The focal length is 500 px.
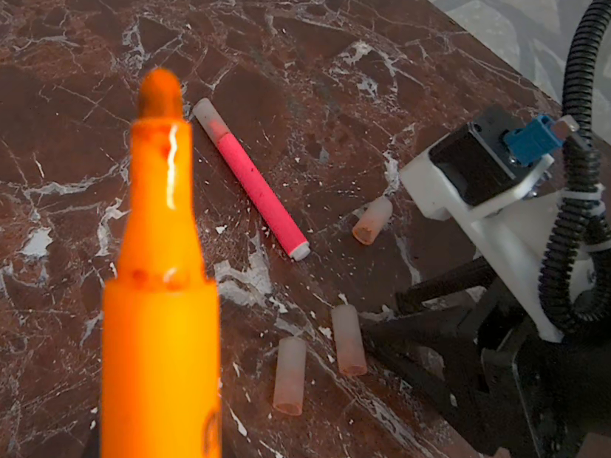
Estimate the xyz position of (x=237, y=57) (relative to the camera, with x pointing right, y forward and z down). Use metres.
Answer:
(-0.061, 0.437, -0.144)

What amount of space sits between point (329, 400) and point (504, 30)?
1.825 feet

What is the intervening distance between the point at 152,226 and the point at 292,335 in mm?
264

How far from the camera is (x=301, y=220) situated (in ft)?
1.212

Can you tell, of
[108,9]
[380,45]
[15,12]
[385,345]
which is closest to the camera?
[385,345]

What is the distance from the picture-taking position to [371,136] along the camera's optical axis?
45.7 centimetres

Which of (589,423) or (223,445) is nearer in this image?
(223,445)

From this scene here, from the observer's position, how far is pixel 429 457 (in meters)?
0.320

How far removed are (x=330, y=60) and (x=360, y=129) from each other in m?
0.085

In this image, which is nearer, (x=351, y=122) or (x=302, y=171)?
(x=302, y=171)

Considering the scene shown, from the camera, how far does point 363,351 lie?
33.2 centimetres

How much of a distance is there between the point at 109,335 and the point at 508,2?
728mm

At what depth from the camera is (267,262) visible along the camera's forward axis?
1.101 feet

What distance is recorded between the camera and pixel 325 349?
324 millimetres

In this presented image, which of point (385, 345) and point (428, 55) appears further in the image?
point (428, 55)

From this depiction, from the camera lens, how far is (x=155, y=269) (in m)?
0.060

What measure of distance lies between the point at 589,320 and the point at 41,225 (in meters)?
0.270

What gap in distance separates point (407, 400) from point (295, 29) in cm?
33.1

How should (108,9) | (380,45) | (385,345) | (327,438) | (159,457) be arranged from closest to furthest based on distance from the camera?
(159,457) < (327,438) < (385,345) < (108,9) < (380,45)

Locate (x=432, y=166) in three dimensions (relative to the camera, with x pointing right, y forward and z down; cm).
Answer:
(5.4, 25.2, -2.8)

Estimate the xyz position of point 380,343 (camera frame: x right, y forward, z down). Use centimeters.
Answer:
(3.8, 32.1, 6.0)

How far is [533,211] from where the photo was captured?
249 millimetres

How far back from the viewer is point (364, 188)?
41.7 centimetres
